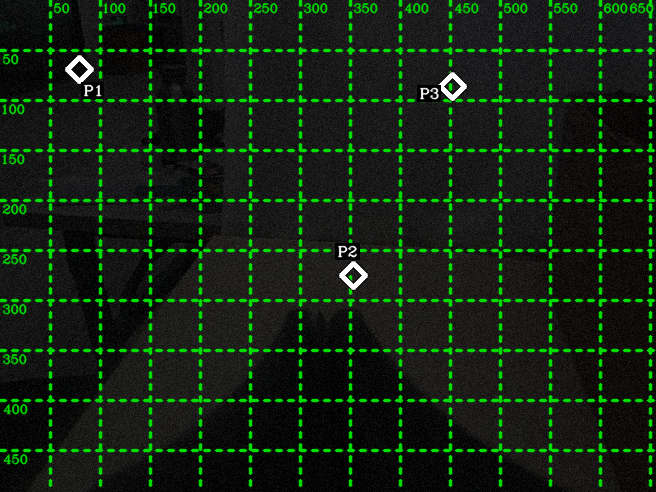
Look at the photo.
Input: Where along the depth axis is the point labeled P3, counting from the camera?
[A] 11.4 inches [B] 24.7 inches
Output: [B] 24.7 inches
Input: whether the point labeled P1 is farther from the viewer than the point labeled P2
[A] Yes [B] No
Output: [A] Yes
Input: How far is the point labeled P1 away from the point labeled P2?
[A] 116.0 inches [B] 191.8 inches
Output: [B] 191.8 inches
